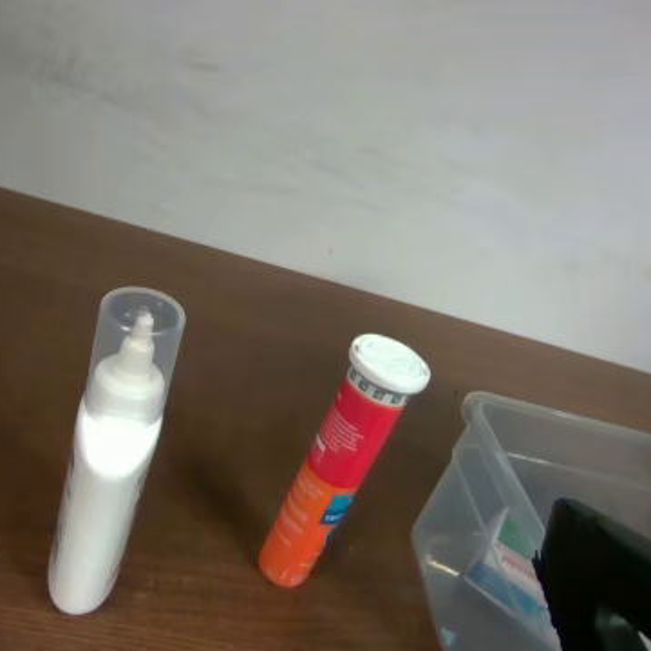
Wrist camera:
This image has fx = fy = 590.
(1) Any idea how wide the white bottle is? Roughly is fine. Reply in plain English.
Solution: About 1 inch, judging by the image.
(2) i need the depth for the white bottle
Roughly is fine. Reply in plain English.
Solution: Depth: 8 inches.
